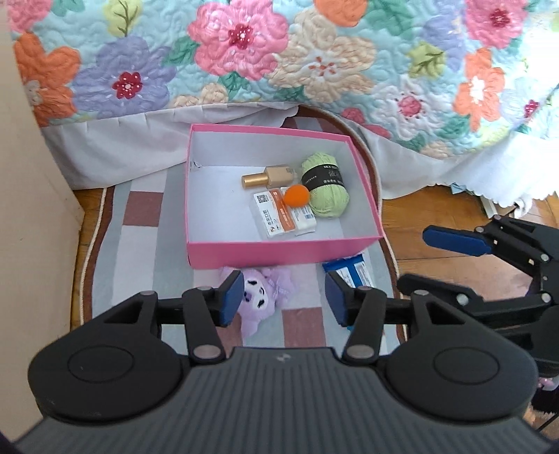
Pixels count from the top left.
compared to the green yarn ball, the pink box at <222, 231> is more to the left in this shot.
In image terms, the vertical direction the green yarn ball must move to reach the purple plush toy is down.
